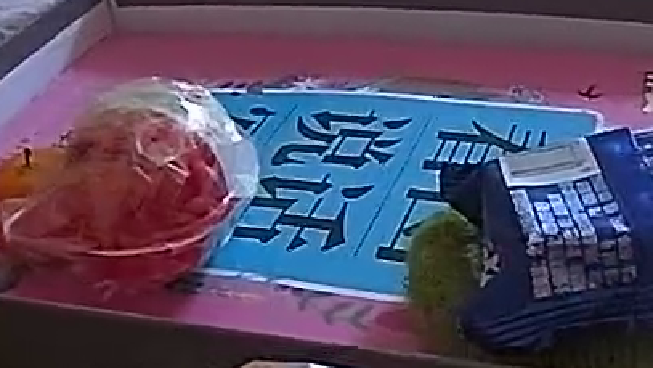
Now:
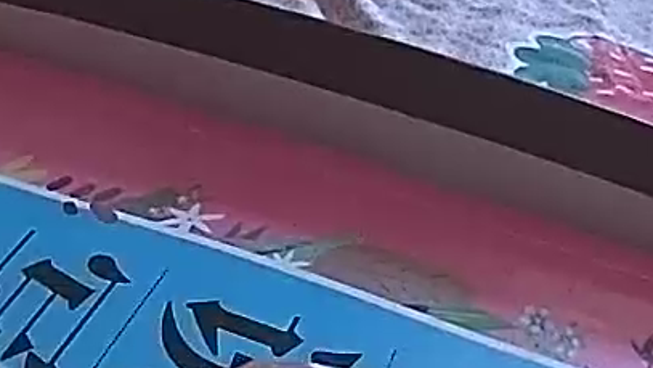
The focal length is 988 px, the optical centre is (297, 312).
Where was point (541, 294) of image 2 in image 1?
[519, 80]
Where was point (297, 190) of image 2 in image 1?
[367, 62]
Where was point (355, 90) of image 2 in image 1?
[391, 2]
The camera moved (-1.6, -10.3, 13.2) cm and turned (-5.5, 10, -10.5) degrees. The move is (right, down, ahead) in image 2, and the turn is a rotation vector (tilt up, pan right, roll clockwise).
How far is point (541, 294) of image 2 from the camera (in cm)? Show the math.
Same point in image 1: (519, 80)
Lens distortion: too large to triangulate
Estimated depth ≈ 21.3 cm
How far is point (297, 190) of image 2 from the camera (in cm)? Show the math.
Same point in image 1: (367, 62)
Lens distortion: too large to triangulate
Estimated depth ≈ 23.0 cm
